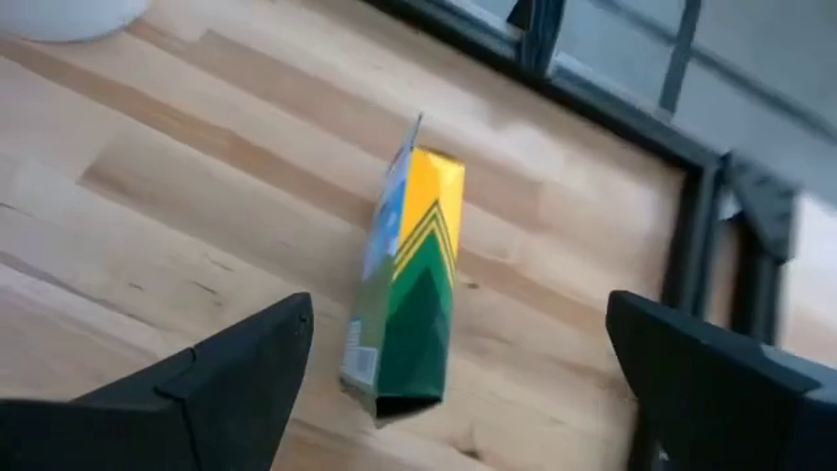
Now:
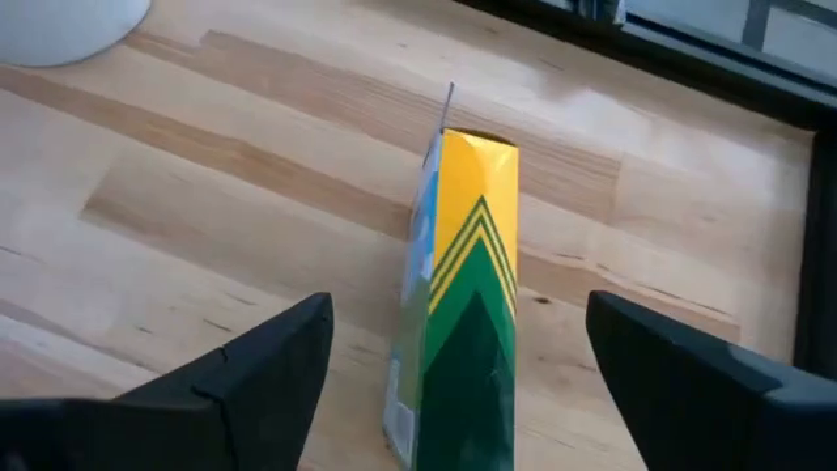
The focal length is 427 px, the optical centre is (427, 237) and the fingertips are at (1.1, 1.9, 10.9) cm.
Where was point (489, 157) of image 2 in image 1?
[445, 171]
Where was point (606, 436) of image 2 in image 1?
[510, 394]
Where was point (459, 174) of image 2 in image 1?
[421, 182]
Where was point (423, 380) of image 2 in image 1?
[385, 326]
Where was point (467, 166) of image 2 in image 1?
[428, 176]
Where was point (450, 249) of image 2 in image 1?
[409, 237]
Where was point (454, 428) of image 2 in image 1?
[406, 360]
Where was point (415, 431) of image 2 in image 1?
[377, 360]
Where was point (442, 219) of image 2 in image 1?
[406, 214]
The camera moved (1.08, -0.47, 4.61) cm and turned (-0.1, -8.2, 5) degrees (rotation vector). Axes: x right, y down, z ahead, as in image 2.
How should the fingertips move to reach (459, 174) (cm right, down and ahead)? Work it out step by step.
Match in image 1: (421, 182)
Lens distortion: small
Corrected for the turn = (421, 182) rotated by (0.1, 8.2, -5) degrees = (477, 179)
Disparity in x = 477 − 459 = 18 px
Pixels from centre = 477 − 427 = 50 px
Depth = (focal length × move right − pixels from centre × move ahead) ÷ disparity = (427 × 1.08 − 50 × 4.61) ÷ 18 = (461.16 − 230.5) ÷ 18 = 230.66 ÷ 18 = 12.8 cm
Right of the camera = (x − centre x) × depth ÷ focal length = (459 − 427) × 12.8 ÷ 427 = 1.0 cm
Down from the camera = (y − centre y) × depth ÷ focal length = (174 − 237) × 12.8 ÷ 427 = -1.9 cm
From the fingertips = (right, down, depth) − fingertips = (1.0, -1.9, 12.8) − (1.1, 1.9, 10.9) = (-0.1, -3.8, 1.9) cm
Would the fingertips close on that exact spot? no
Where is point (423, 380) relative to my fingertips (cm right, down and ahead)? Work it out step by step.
Match in image 1: (385, 326)
Lens distortion: small
Corrected for the turn = (385, 326) rotated by (0.1, 8.2, -5) degrees = (454, 326)
Disparity in y = 326 − 380 = -54 px
Pixels from centre = 326 − 237 = 89 px
Depth = (focal length × move down − pixels from centre × move ahead) ÷ disparity = (427 × (-0.47) − 89 × 4.61) ÷ (-54) = (-200.69 − 410.29) ÷ (-54) = -610.98 ÷ (-54) = 11.3 cm
Right of the camera = (x − centre x) × depth ÷ focal length = (423 − 427) × 11.3 ÷ 427 = -0.1 cm
Down from the camera = (y − centre y) × depth ÷ focal length = (380 − 237) × 11.3 ÷ 427 = 3.8 cm
From the fingertips = (right, down, depth) − fingertips = (-0.1, 3.8, 11.3) − (1.1, 1.9, 10.9) = (-1.2, 1.9, 0.4) cm
Would the fingertips close on that exact spot? no
